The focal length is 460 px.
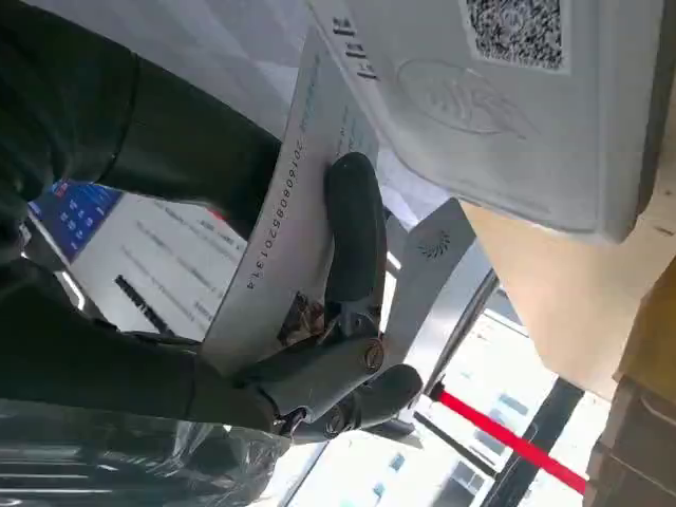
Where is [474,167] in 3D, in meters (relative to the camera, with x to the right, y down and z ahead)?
(0.043, -0.027, 0.145)

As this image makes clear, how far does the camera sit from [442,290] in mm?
1244

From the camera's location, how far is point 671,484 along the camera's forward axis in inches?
4.41

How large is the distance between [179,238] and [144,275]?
456 mm

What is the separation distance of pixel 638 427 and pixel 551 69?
0.298 feet

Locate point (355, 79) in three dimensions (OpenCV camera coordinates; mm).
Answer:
(5, -52, 136)

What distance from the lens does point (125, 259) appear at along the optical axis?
434.5 centimetres

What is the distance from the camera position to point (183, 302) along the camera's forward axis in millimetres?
3689

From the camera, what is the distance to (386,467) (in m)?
3.410

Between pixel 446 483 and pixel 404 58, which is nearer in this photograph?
pixel 404 58

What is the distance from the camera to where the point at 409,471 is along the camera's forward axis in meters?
3.322

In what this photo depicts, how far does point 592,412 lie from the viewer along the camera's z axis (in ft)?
9.940

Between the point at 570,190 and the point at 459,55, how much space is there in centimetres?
5.0

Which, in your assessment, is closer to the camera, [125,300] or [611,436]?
[611,436]

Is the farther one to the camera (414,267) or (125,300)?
(125,300)

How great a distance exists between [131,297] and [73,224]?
1661 millimetres

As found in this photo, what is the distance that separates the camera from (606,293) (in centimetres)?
25.7

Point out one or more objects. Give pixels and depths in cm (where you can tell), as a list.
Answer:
- card (283,211)
- sensor (515,96): 10.4 cm
